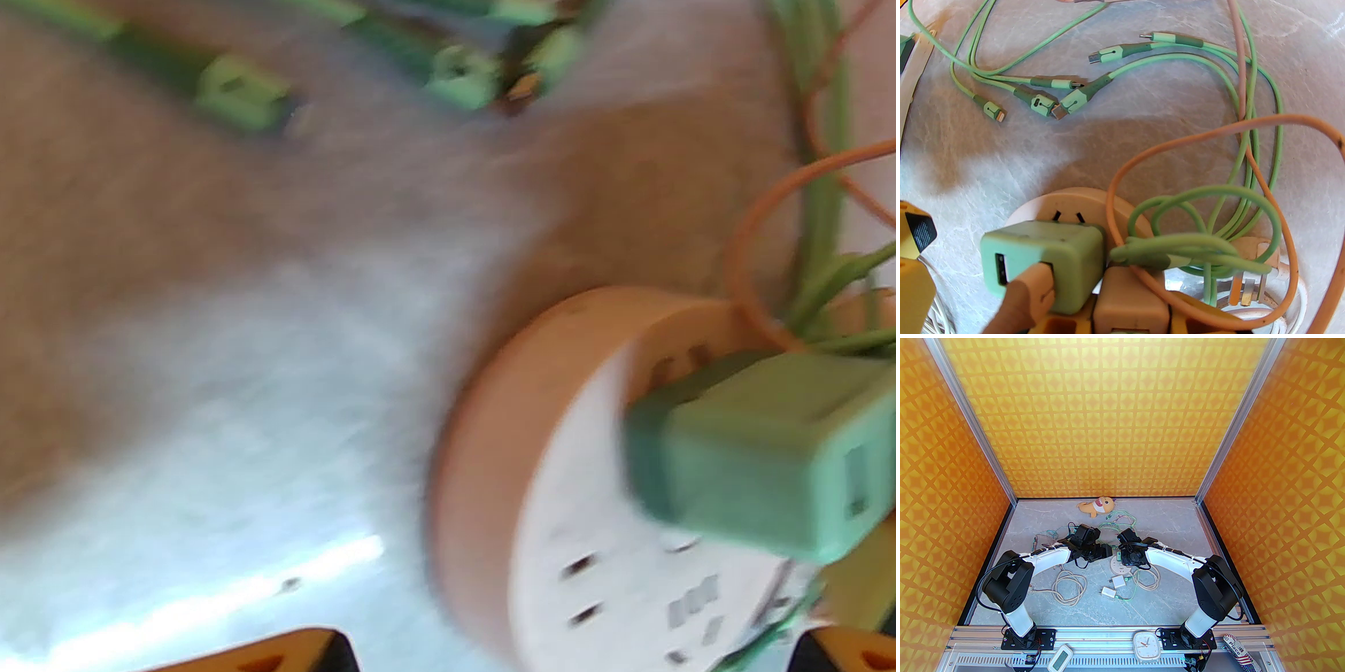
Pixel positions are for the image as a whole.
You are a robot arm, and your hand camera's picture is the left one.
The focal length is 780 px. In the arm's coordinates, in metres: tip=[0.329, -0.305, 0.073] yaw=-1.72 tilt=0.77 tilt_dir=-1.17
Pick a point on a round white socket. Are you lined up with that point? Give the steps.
Round white socket: pixel (559, 578)
Going straight down, the gripper lands at: (306, 488)
Error right in the picture: about 0.037 m
Error up in the picture: about -0.018 m
Picture right, in the arm's axes = (cos(yaw), sin(yaw)) = (cos(-1.72), sin(-1.72)) = (-0.149, -0.989)
Picture up, in the arm's axes = (-sin(yaw), cos(yaw)) = (0.989, -0.149)
Move = error right * picture right + error up * picture up = 0.037 * (-0.149, -0.989) + (-0.018) * (0.989, -0.149) = (-0.023, -0.034) m
Goal = tip + move = (0.329, -0.305) + (-0.023, -0.034) = (0.306, -0.339) m
Length of the move = sqrt((-0.023)^2 + (-0.034)^2) = 0.041 m
Lined up (within 0.02 m)? 0.041 >= 0.02, so no
